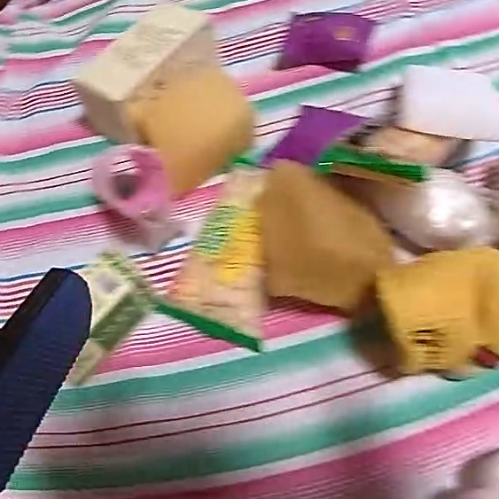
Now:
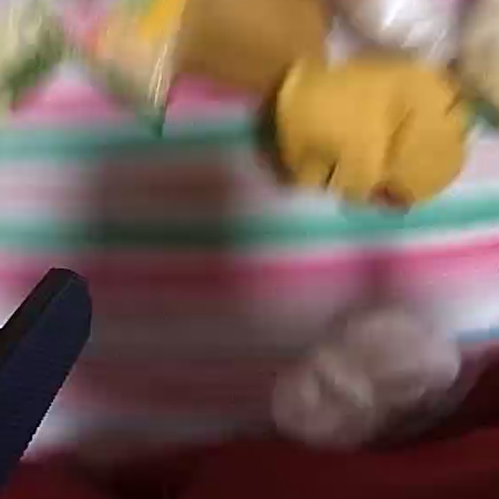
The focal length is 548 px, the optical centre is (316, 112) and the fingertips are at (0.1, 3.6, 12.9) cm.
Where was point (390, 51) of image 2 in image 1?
[446, 247]
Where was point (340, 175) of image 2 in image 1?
[443, 351]
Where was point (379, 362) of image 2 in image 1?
out of view
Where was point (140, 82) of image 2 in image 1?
[235, 318]
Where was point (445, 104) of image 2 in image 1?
out of view
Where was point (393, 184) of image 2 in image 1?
[484, 347]
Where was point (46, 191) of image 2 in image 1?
[164, 425]
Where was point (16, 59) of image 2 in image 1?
[104, 317]
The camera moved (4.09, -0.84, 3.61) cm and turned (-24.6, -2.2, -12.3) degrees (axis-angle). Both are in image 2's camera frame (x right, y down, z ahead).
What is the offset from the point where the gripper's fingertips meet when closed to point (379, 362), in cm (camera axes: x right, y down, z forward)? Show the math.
Match in image 1: out of view, so can't triangulate
Estimated depth: about 17.5 cm
Right of the camera: about 2.2 cm
Down from the camera: about 8.7 cm
From the fingertips = (right, down, depth) - fingertips = (2.2, 8.7, 17.5) - (0.1, 3.6, 12.9) = (2.1, 5.1, 4.6) cm
Between the fingers? no
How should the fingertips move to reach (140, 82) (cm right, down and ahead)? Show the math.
Match in image 1: (235, 318)
Lens distortion: noticeable, but triangulation still works here
Without the rotation = (235, 318) rotated by (24.6, 2.2, 12.3) degrees = (246, 57)
Shift in x = 246 - 140 = 106 px
Pixels from centre = 246 - 316 = -70 px
Depth = (focal length * move right - pixels from centre * move ahead) / shift = (548 * 4.09 - (-70) * 3.61) / 106 = (2241.32 - (-252.7)) / 106 = 2494.02 / 106 = 23.5 cm
Right of the camera: about -7.8 cm
Down from the camera: about -1.3 cm
From the fingertips = (right, down, depth) - fingertips = (-7.8, -1.3, 23.5) - (0.1, 3.6, 12.9) = (-7.9, -4.9, 10.6) cm
Between the fingers? no
